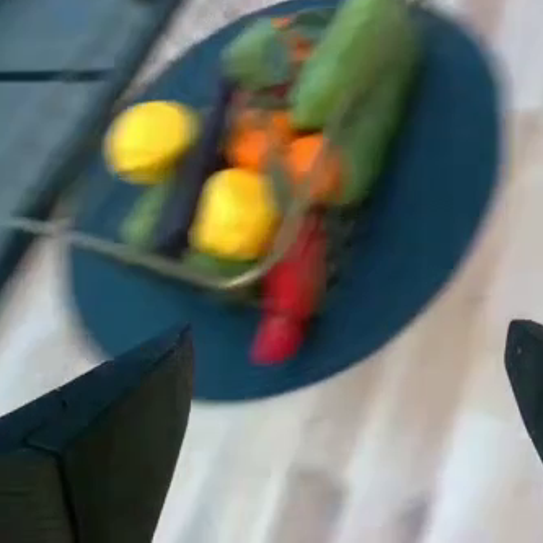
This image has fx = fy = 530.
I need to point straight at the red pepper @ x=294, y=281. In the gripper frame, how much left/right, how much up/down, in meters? It's 0.015 meters left and 0.068 meters down in the gripper's frame.
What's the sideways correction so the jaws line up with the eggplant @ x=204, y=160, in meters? It's 0.079 meters left.
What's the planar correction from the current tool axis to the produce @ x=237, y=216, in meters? The sideways and vertical offset from the gripper's axis to the produce @ x=237, y=216 is 0.049 meters left and 0.029 meters down.
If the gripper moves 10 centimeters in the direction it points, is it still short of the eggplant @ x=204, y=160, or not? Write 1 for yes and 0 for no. 1
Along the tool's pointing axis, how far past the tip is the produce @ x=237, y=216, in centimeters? About 20.3 centimeters.
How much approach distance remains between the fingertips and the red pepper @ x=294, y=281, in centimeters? 19.8 centimeters in the pointing direction.
